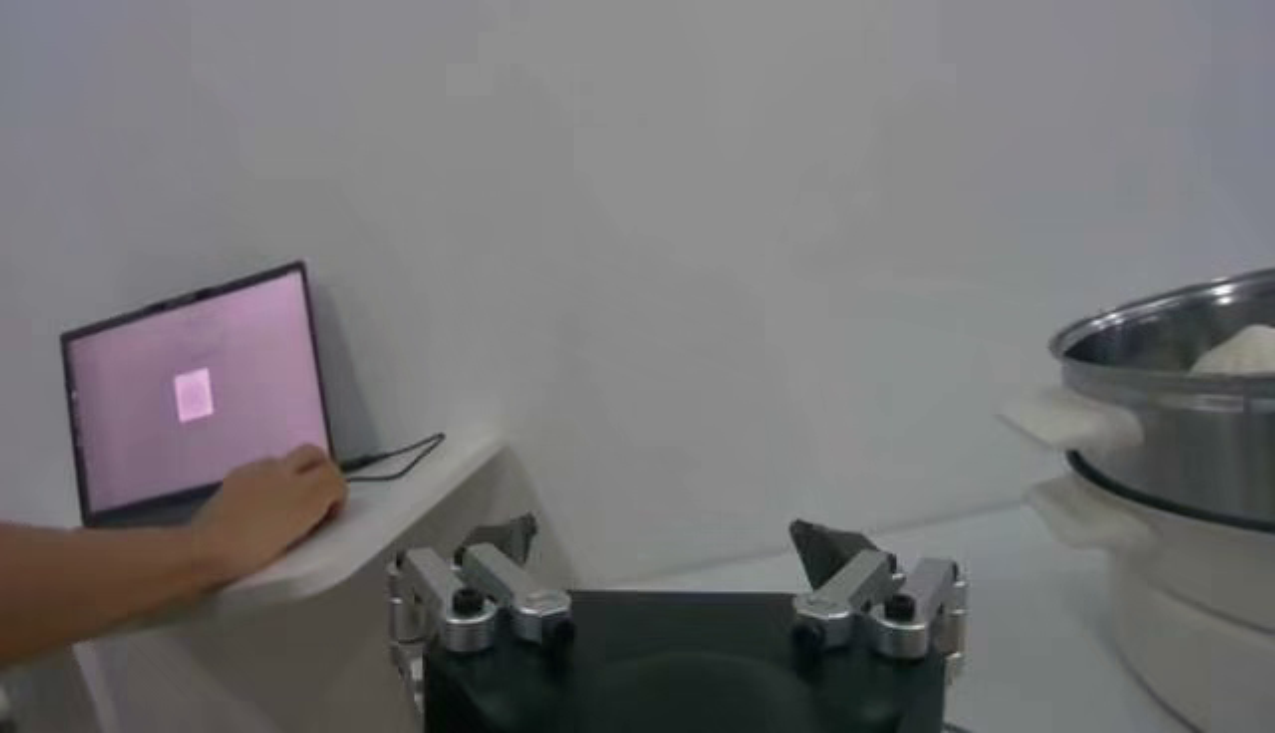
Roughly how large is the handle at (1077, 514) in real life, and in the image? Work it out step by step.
Actual size ≈ 7.1 cm
Endpoints: (1034, 486), (1132, 551)
Apparent size = √((1132 - 1034)² + (551 - 486)²) = 118 px
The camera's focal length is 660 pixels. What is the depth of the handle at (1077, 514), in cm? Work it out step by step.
Distance from the camera = focal length × actual size / apparent size = 660 × 7.1 / 118 = 39.7 cm
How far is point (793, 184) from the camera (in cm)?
66.0
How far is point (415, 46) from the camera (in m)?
0.700
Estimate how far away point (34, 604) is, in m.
0.365
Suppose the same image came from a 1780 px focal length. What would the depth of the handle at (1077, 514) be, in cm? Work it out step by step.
Distance from the camera = focal length × actual size / apparent size = 1780 × 7.1 / 118 = 107.1 cm
